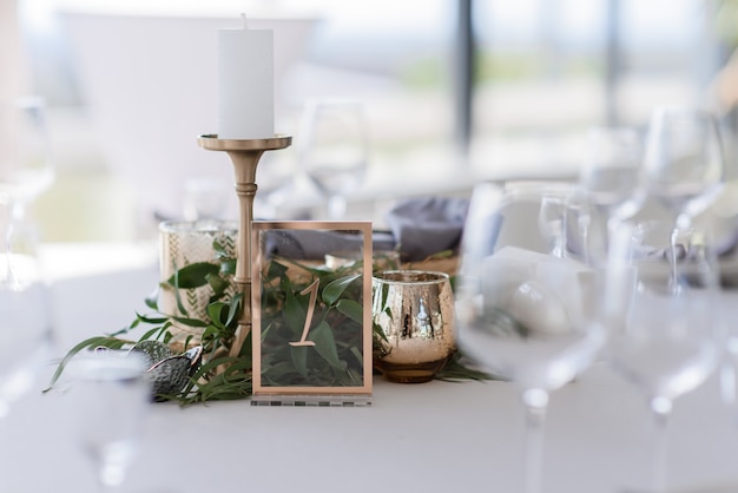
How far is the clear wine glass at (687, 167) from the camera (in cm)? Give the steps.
Edges: (678, 107), (678, 215)
True size ≈ 16.6 cm
Size in the image = 215 - 107 = 108 px
Focal length ≈ 1040 px
Depth = focal length * true size / size in the image = 1040 * 16.6 / 108 = 159.9 cm
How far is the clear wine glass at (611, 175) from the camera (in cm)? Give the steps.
Edges: (622, 124), (607, 215)
True size ≈ 15.7 cm
Size in the image = sqrt((622 - 607)^2 + (215 - 124)^2) = 92 px
Depth = focal length * true size / size in the image = 1040 * 15.7 / 92 = 177.5 cm
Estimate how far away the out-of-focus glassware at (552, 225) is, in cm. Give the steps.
Edges: (559, 185), (554, 256)
True size ≈ 6.1 cm
Size in the image = sqrt((559 - 554)^2 + (256 - 185)^2) = 71 px
Depth = focal length * true size / size in the image = 1040 * 6.1 / 71 = 89.4 cm
